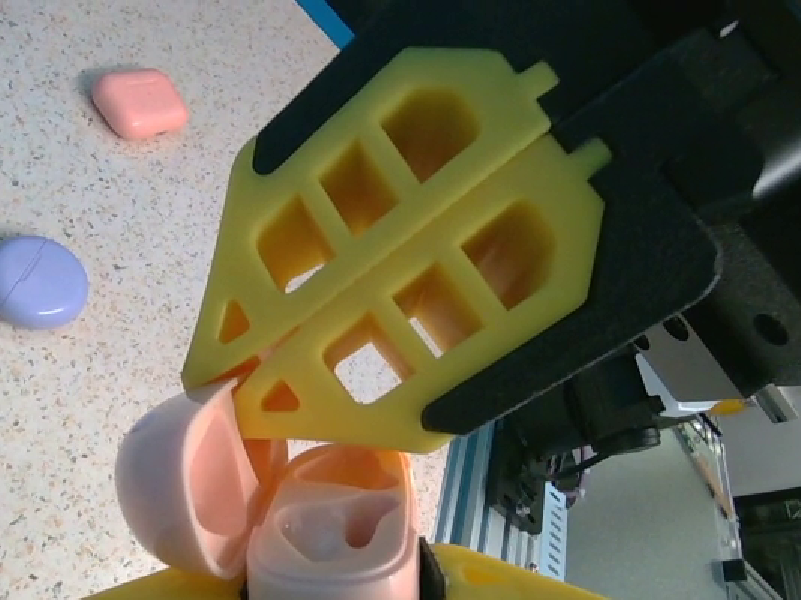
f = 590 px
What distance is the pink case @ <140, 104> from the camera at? 15 in
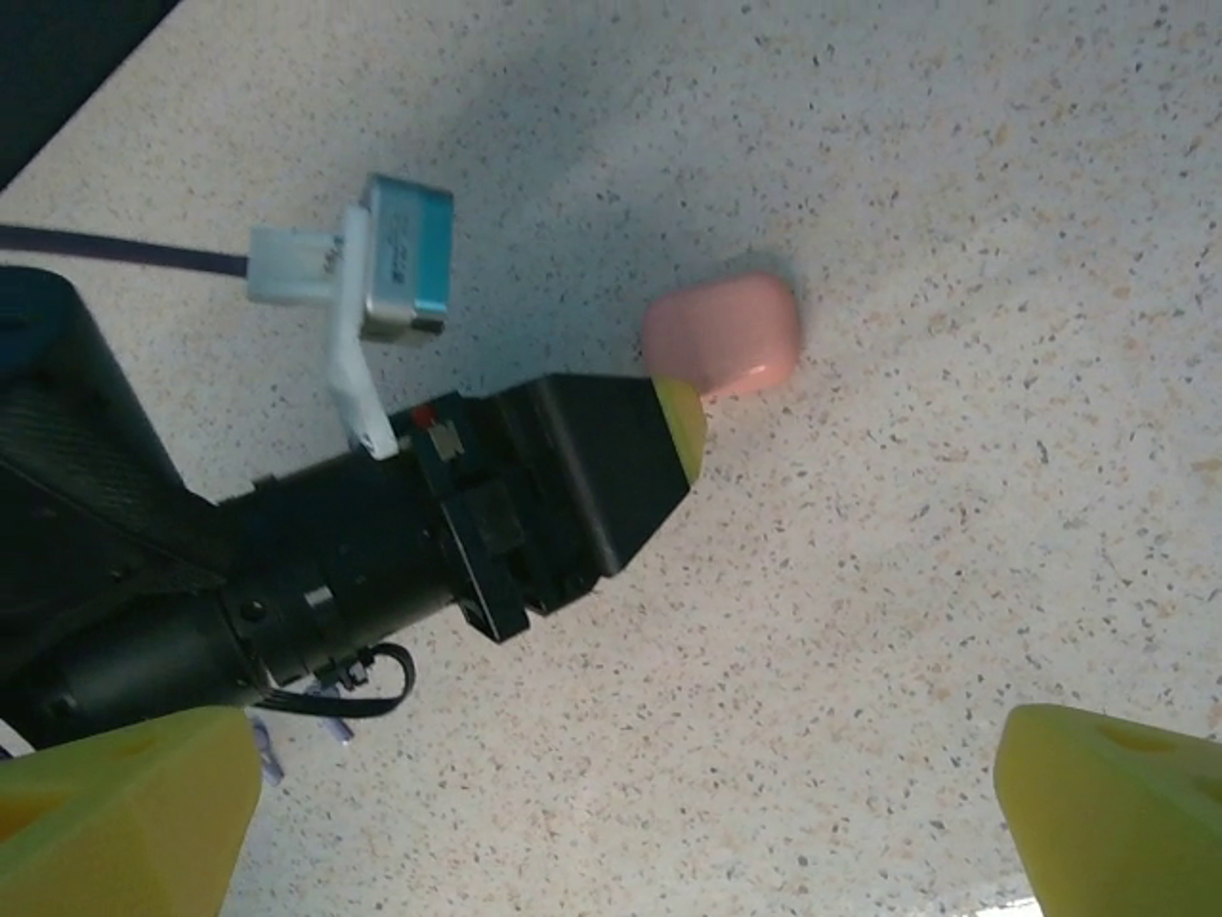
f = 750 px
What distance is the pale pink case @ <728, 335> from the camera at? 11 in
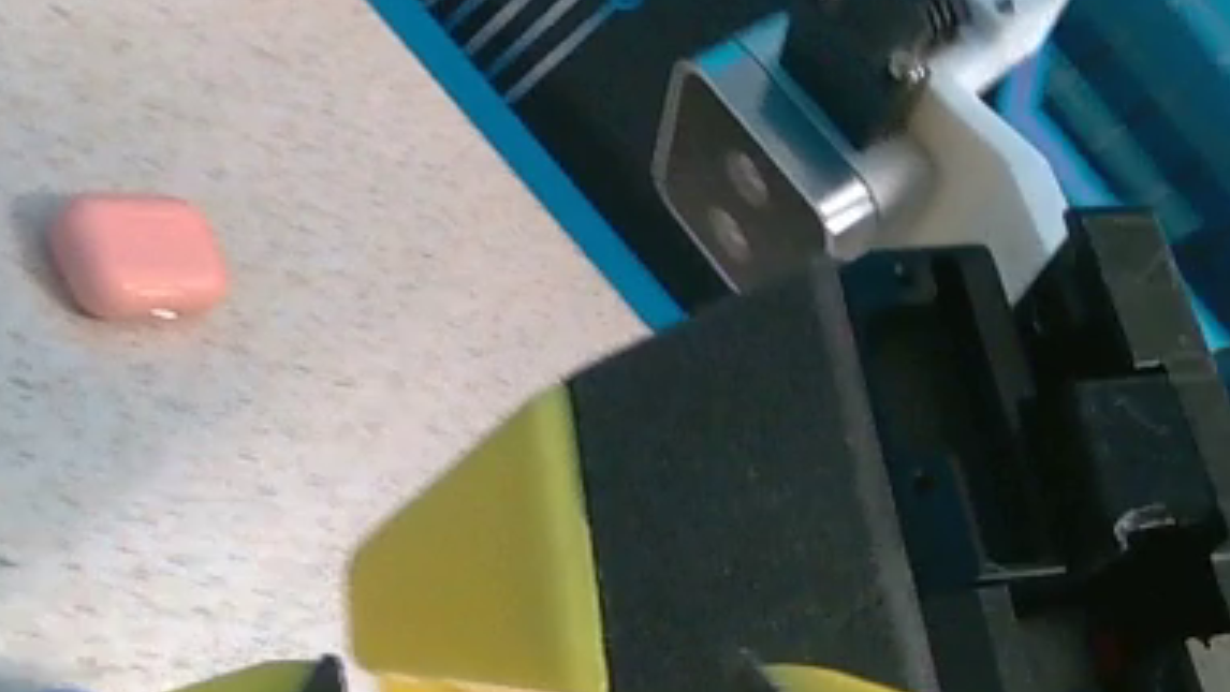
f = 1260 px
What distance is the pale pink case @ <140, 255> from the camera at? 16 in
